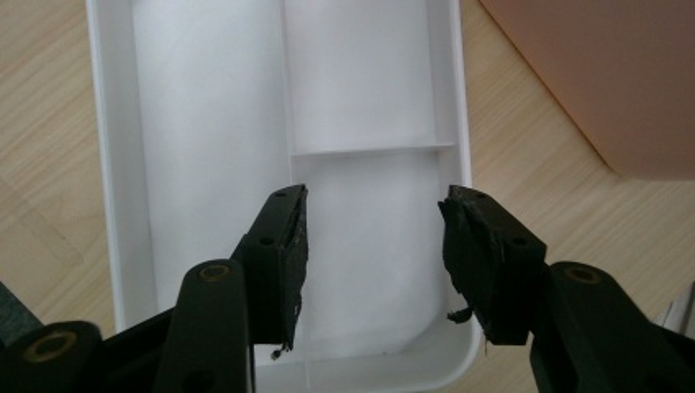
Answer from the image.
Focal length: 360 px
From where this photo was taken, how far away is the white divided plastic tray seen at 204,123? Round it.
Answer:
7 inches
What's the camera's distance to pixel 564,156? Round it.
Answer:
7 inches
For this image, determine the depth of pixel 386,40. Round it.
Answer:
7 inches
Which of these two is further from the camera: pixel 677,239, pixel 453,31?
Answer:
Pixel 677,239
